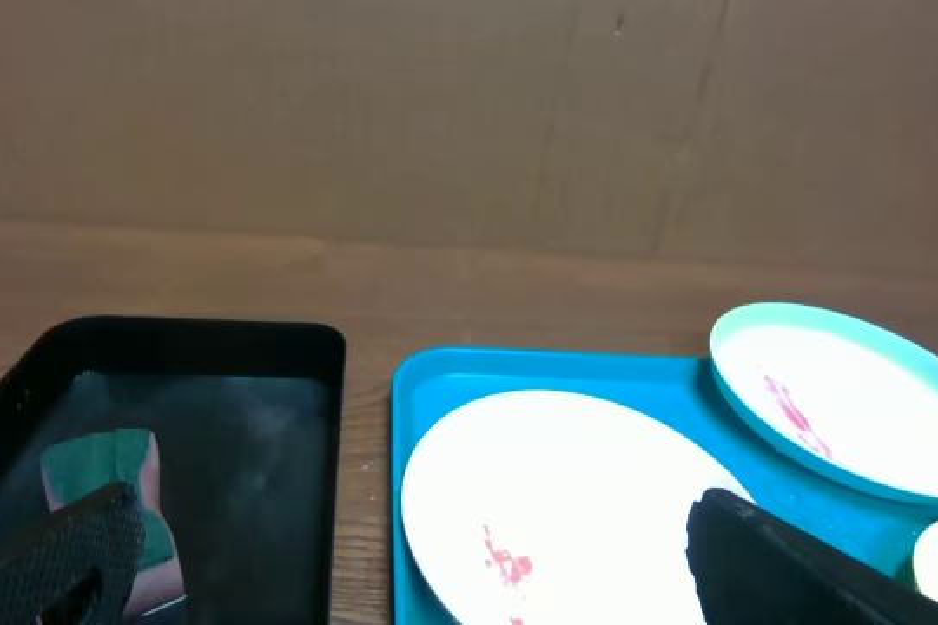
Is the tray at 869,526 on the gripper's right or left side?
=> right
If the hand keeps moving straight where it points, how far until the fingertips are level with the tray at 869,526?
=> 15.9 cm
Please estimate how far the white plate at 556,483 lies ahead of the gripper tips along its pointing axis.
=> 17.4 cm
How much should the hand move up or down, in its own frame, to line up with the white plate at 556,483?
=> 15.5 cm down
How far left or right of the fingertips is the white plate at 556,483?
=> 7.9 cm to the right
